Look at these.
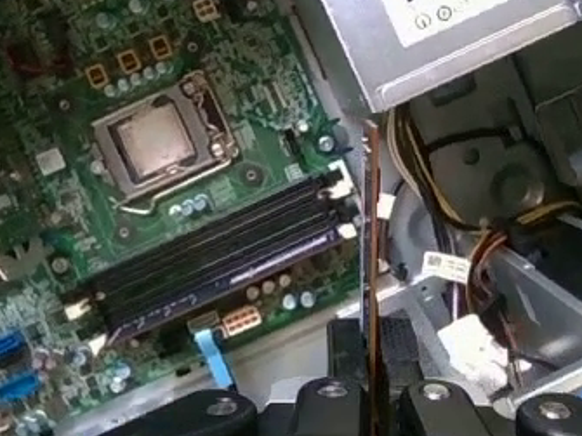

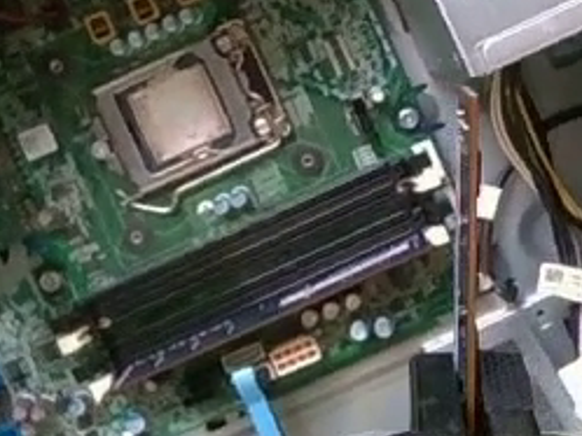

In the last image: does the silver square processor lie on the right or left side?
left
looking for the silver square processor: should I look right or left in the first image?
left
